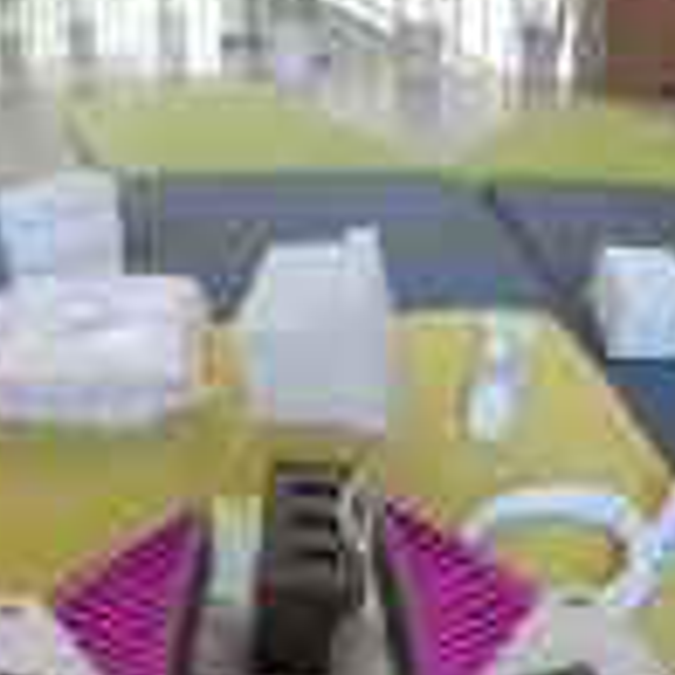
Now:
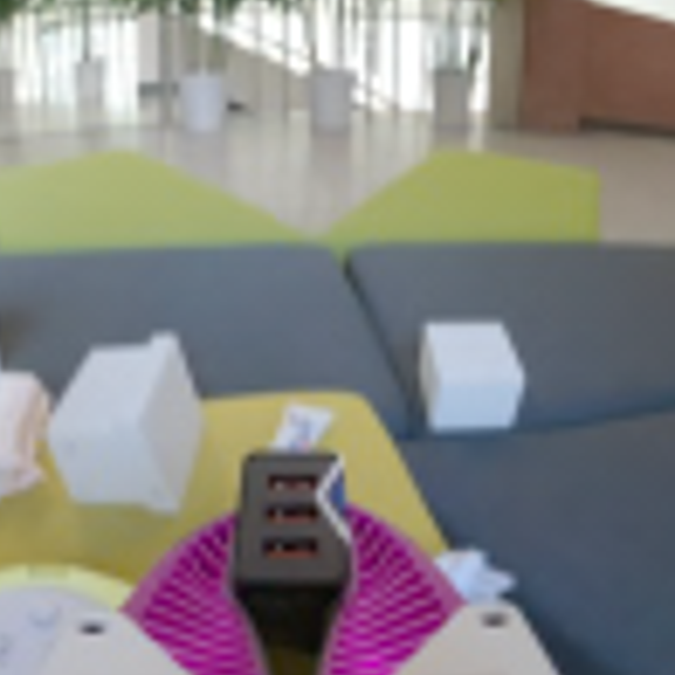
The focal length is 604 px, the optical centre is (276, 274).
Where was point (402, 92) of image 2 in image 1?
[490, 51]
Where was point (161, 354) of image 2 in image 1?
[367, 248]
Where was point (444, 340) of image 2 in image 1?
[624, 264]
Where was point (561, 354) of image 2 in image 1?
out of view
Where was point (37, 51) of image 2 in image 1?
[114, 4]
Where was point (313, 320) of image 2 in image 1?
[467, 245]
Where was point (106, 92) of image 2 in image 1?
[187, 45]
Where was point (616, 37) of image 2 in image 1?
out of view
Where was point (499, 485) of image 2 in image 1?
out of view
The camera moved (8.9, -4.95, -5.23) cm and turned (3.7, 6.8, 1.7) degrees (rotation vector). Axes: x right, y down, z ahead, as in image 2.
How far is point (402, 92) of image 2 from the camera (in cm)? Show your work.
Match in image 1: (490, 51)
Lens distortion: too large to triangulate
Estimated depth ≈ 516.7 cm
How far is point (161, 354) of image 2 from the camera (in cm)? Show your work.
Match in image 1: (367, 248)
Lens distortion: small
With the camera's turn undone = (367, 248) rotated by (-3.7, -6.8, -1.7) degrees = (294, 286)
Disparity in x = 294 - 161 = 133 px
Pixels from centre = 294 - 276 = 18 px
Depth = (focal length × move right - pixels from centre × move ahead) / disparity = (604 × 8.9 - 18 × (-5.23)) / 133 = (5375.6 - (-94.14)) / 133 = 5469.74 / 133 = 41.1 cm
